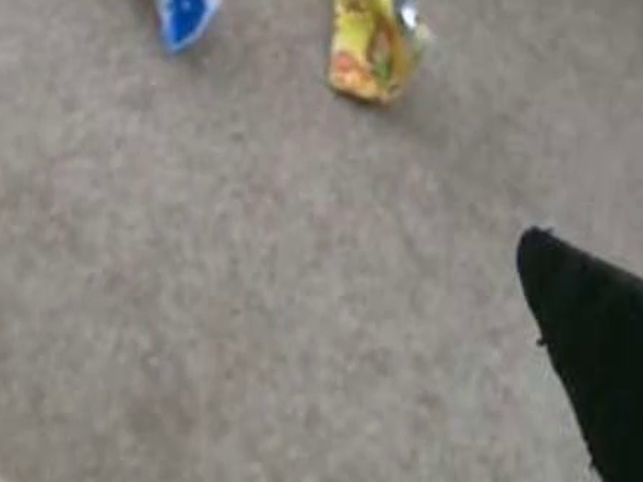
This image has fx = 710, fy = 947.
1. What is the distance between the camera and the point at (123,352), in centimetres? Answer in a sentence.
The point at (123,352) is at a depth of 31.9 cm.
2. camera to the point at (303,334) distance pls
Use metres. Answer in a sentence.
The distance from the camera to the point at (303,334) is 0.369 m.
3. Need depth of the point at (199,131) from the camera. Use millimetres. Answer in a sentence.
Along the camera's viewing axis, the point at (199,131) is 406 mm out.
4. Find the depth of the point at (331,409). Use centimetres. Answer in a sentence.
The camera is separated from the point at (331,409) by 35.5 cm.
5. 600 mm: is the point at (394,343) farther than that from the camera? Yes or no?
no
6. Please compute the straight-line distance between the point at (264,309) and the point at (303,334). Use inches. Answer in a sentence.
Going straight from the point at (264,309) to the point at (303,334) covers 0.9 in.
